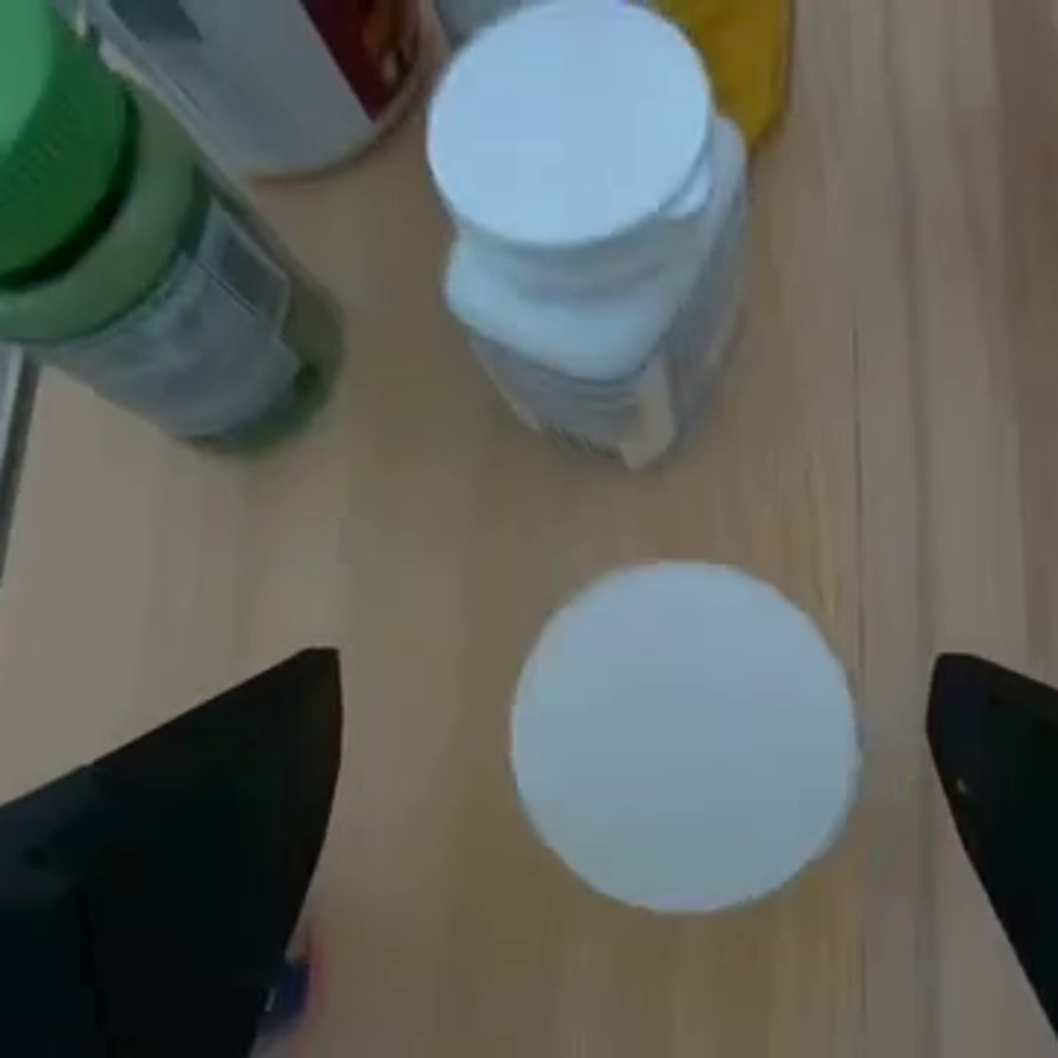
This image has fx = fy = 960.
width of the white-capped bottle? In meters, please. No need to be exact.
~0.04 m
